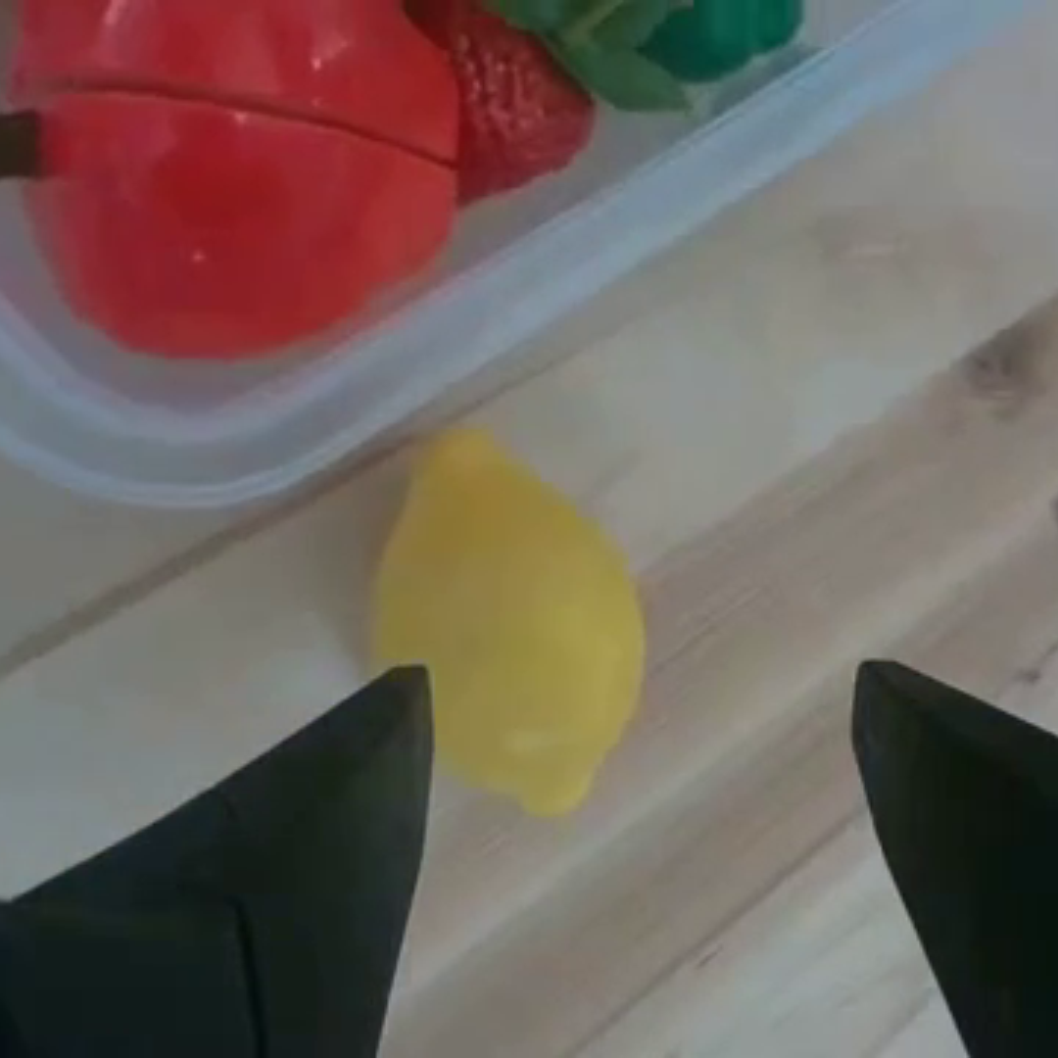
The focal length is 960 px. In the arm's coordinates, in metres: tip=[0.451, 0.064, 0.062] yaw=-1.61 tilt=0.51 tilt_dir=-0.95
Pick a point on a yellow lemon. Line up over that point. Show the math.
Yellow lemon: pixel (509, 612)
Going straight down, the gripper lands at: (537, 652)
Offset right in the picture ~ -0.003 m
Offset up in the picture ~ 0.006 m
Picture right, in the arm's axes = (cos(yaw), sin(yaw)) = (cos(-1.61), sin(-1.61)) = (-0.039, -0.999)
Picture up, in the arm's axes = (-sin(yaw), cos(yaw)) = (0.999, -0.039)
Move = offset right * picture right + offset up * picture up = -0.003 * (-0.039, -0.999) + 0.006 * (0.999, -0.039) = (0.006, 0.003) m
Target = tip + move = (0.451, 0.064) + (0.006, 0.003) = (0.457, 0.067) m
Distance to move = sqrt(0.006**2 + 0.003**2) = 0.007 m
Lined up before moving (within 0.02 m)? 0.007 < 0.02, so yes
